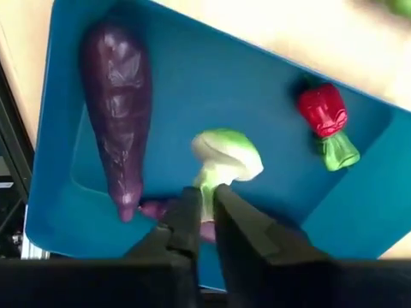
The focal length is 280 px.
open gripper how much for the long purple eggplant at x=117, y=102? about 40 millimeters
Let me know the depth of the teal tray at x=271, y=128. about 230 millimeters
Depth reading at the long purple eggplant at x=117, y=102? about 169 millimeters
